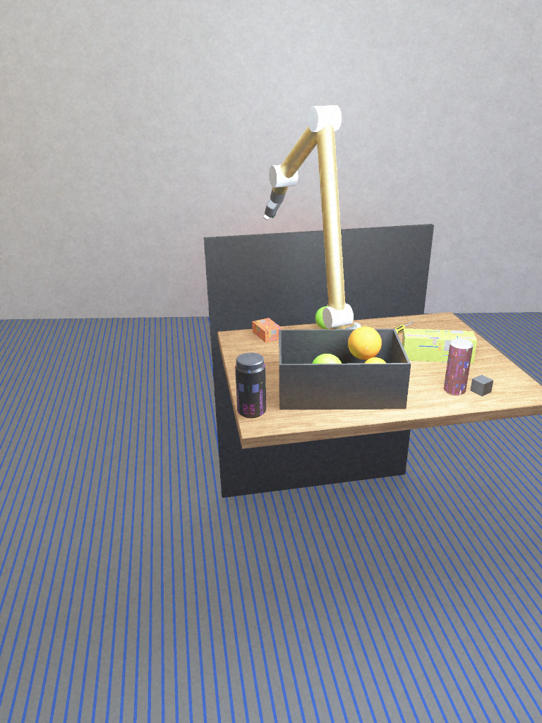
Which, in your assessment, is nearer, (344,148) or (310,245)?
(310,245)

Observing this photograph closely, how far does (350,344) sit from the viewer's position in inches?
54.87

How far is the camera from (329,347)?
1.486 meters

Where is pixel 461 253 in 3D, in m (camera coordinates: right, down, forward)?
(1.303, -0.735, 3.873)

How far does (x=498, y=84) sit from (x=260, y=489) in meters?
2.810

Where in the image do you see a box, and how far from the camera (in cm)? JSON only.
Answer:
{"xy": [266, 330], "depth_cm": 167.6}

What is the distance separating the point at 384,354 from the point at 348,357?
9.3 centimetres

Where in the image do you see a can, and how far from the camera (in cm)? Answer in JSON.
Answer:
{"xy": [458, 366], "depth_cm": 135.5}

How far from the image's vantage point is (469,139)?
354.1 cm

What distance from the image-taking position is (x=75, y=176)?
3643mm

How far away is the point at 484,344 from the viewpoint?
1.653 metres

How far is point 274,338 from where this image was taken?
1.692 metres

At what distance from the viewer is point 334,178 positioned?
1.419 meters

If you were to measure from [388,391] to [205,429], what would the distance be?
5.264 ft

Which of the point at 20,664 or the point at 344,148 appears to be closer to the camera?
the point at 20,664

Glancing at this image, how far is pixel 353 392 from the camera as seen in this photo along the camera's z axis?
132.4 centimetres

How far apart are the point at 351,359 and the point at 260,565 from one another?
36.42 inches

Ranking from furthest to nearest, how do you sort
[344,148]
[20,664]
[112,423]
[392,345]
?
[344,148]
[112,423]
[20,664]
[392,345]

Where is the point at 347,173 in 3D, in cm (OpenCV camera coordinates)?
(49.1, -120.5, 363.4)
